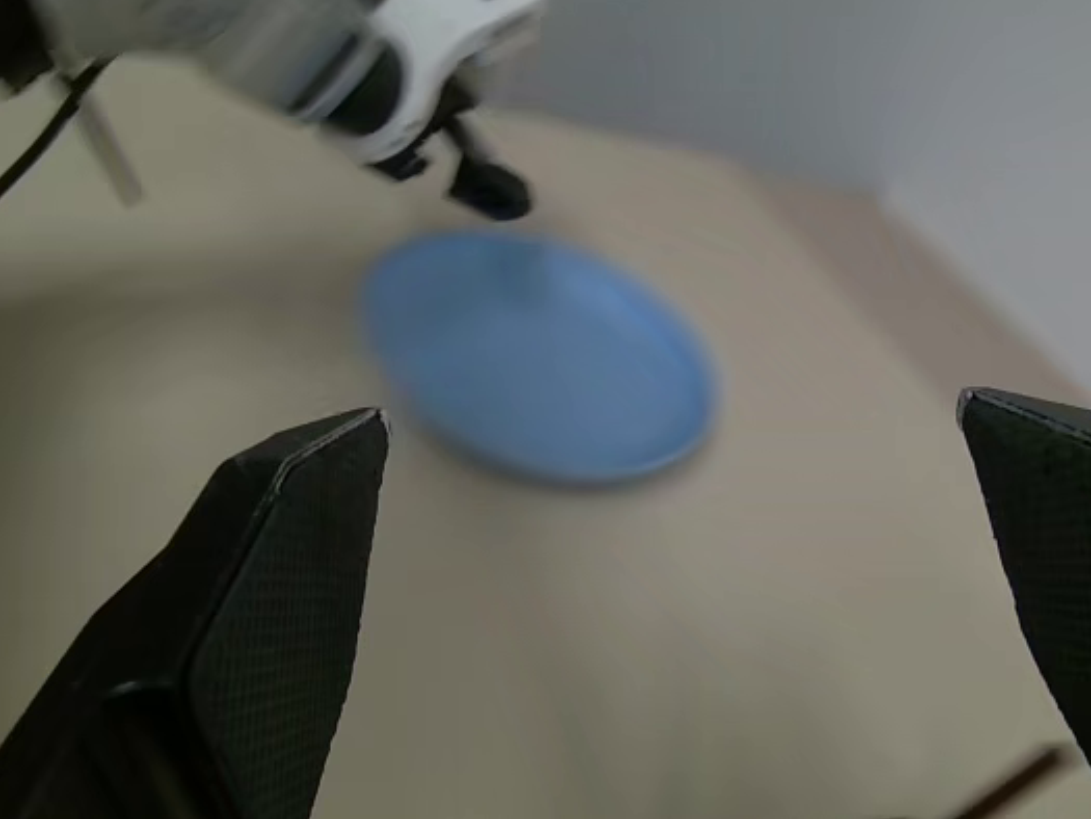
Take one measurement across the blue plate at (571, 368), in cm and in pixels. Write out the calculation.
Actual span ≈ 19.1 cm
Opposite edges: (366, 300), (713, 416)
Span in the image = √((713 − 366)² + (416 − 300)²) = 366 px
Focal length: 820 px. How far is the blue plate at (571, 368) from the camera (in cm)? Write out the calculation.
Distance from the camera = focal length × actual span / span in the image = 820 × 19.1 / 366 = 42.8 cm
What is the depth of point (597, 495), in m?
0.386
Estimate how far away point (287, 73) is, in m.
0.298
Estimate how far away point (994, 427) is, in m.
0.095
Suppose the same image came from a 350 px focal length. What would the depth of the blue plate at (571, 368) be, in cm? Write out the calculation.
Distance from the camera = focal length × actual span / span in the image = 350 × 19.1 / 366 = 18.3 cm
